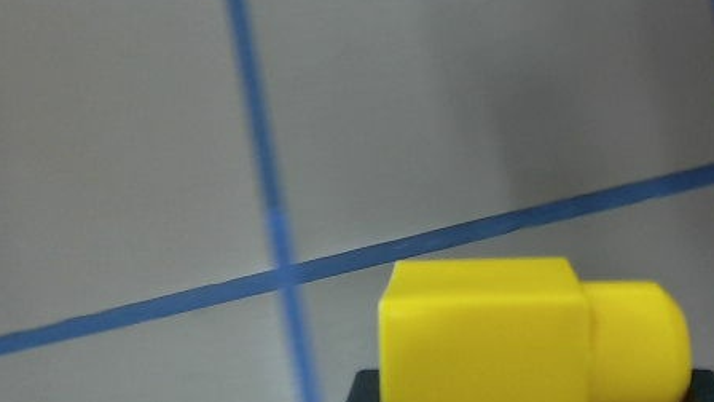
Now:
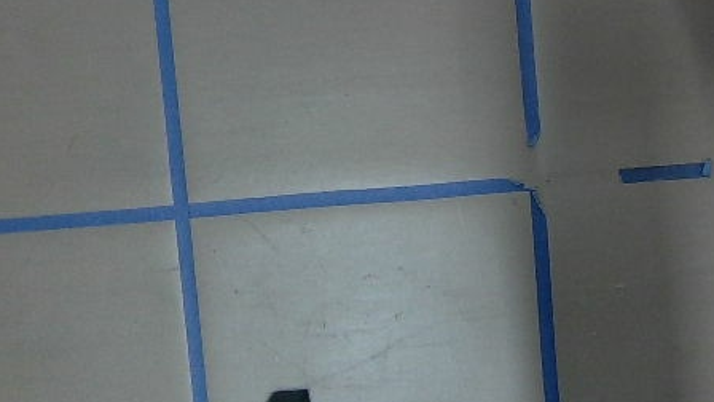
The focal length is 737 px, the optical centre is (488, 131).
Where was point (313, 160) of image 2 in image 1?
out of view
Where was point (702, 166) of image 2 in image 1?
out of view
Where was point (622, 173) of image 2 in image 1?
out of view
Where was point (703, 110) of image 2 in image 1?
out of view
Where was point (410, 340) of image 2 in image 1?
out of view
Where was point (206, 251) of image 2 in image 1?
out of view
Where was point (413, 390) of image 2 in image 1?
out of view
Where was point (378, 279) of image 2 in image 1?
out of view
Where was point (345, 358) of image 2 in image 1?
out of view
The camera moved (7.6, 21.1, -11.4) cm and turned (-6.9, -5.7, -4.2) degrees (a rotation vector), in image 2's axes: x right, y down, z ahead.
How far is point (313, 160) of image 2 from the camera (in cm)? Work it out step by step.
In image 1: out of view, so can't triangulate
Depth by eye ≈ 49.5 cm
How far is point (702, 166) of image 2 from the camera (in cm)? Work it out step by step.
In image 1: out of view, so can't triangulate
Depth by eye ≈ 49.4 cm
